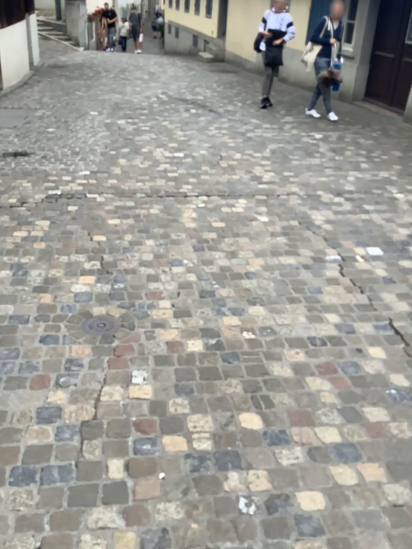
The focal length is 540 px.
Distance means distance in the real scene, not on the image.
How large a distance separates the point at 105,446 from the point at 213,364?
2.20 ft

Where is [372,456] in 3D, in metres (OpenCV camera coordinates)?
(0.62, 0.68, 2.02)

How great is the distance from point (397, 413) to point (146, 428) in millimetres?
1043

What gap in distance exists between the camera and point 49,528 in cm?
162

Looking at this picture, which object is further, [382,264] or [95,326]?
[382,264]

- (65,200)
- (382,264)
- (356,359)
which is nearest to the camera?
(356,359)

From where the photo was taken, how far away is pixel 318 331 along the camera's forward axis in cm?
276

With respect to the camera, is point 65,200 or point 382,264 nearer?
point 382,264

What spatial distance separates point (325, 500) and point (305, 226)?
2.49 meters

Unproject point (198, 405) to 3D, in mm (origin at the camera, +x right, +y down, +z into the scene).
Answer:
(-33, 537, 2197)

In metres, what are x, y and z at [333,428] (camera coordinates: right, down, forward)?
(0.51, 0.61, 2.14)

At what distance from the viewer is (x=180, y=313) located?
2.81 metres

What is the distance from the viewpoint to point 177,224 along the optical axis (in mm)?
3920

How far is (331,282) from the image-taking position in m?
3.24

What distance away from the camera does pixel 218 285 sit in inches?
123

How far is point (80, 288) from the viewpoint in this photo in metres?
2.98

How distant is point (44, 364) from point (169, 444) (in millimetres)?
721

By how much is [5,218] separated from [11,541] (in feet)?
8.82

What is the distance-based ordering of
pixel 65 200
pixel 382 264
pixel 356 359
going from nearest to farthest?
pixel 356 359
pixel 382 264
pixel 65 200

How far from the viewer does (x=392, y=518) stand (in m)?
1.77

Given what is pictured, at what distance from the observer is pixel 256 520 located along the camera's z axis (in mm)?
1723

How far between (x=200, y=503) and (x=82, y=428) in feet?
1.79
